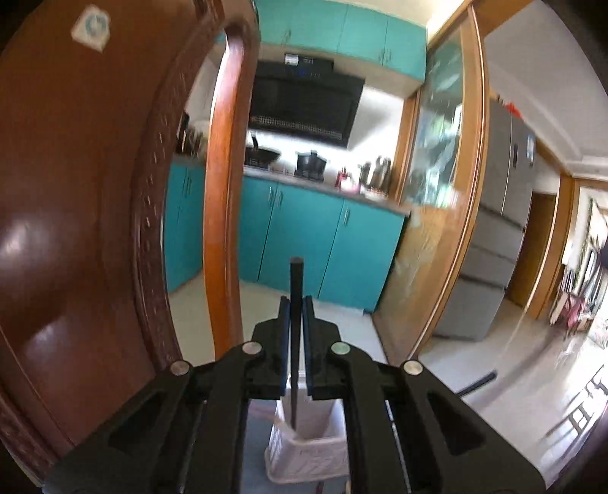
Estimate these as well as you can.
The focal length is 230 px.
200 mm: is the thin black stick chopstick farther than that from the camera? (yes/no) Answer: No.
